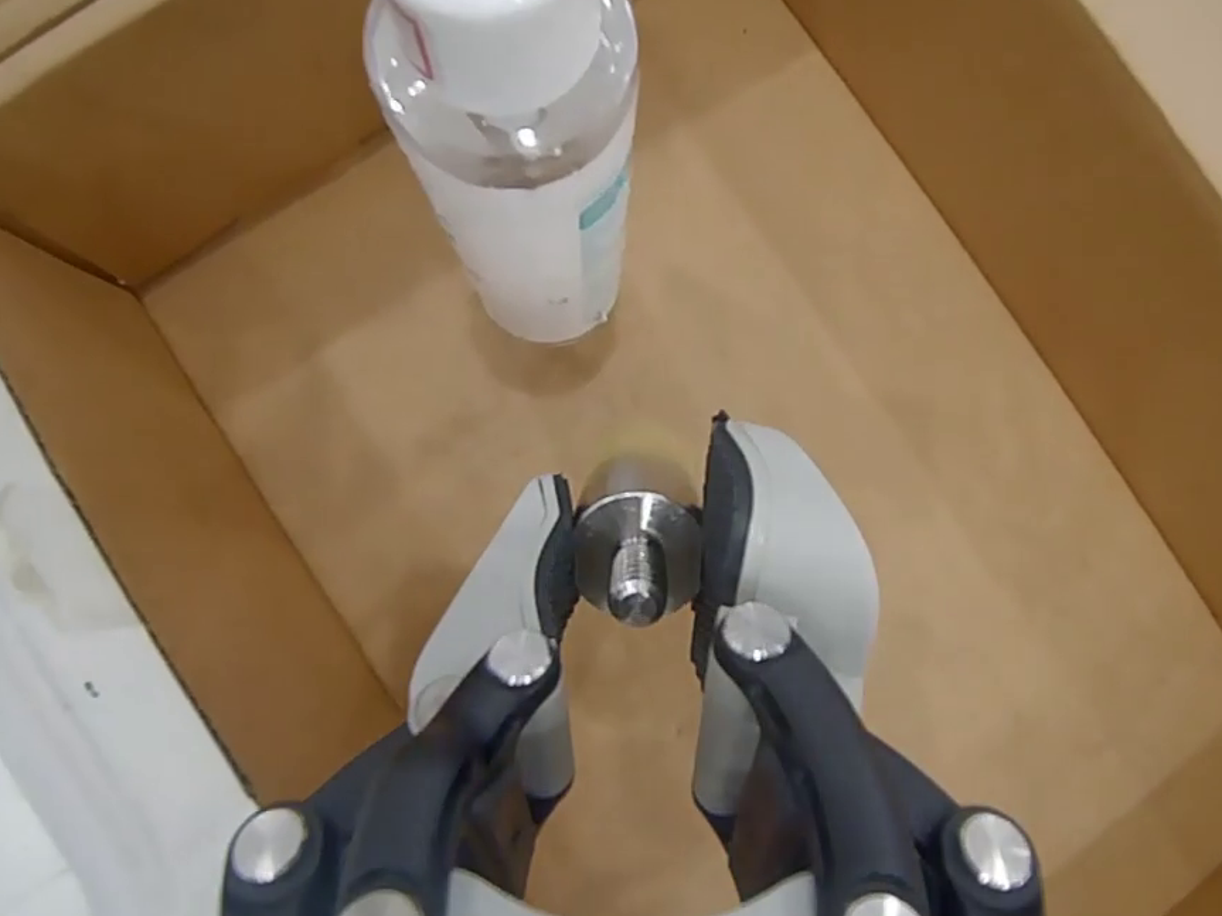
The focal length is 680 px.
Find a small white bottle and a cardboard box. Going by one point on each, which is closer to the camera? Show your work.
Small white bottle: pixel (499, 30), depth ≈ 7.7 cm
Cardboard box: pixel (1047, 180), depth ≈ 16.1 cm
Depths: 7.7 < 16.1
Closer: small white bottle
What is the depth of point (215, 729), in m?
0.112
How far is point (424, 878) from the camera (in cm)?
6.2
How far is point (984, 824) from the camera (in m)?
0.070
